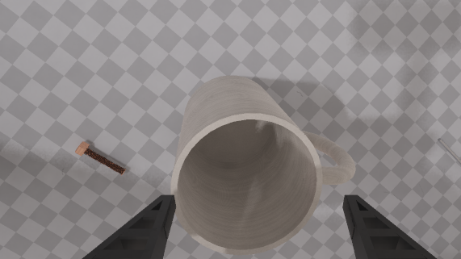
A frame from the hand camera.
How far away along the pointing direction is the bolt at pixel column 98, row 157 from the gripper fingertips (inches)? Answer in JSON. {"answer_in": 3.8}
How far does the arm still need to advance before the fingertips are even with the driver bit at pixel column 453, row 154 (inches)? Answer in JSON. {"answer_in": 5.5}
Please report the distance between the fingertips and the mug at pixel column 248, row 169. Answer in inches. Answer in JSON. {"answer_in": 4.7}
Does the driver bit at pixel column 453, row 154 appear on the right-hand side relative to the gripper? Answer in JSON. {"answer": true}
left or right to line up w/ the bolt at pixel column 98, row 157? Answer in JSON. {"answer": "left"}
